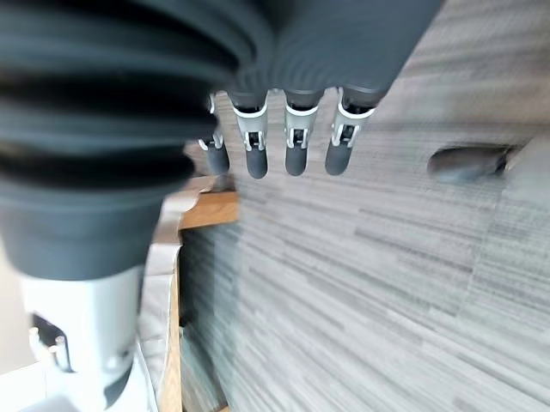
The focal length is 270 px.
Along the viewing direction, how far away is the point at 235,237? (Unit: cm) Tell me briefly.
Roughly 116.0 centimeters from the viewpoint.
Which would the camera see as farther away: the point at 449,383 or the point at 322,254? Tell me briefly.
Probably the point at 322,254.
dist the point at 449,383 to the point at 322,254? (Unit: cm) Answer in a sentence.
My estimate is 39.8 centimeters.
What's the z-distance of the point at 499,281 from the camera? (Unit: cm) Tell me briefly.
Around 48.9 centimeters.
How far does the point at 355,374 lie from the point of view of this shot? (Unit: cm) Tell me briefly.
77.2 centimeters from the camera.
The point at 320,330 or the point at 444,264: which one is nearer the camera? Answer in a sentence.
That would be the point at 444,264.
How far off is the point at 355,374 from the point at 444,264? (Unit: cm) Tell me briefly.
approx 42.5 centimeters
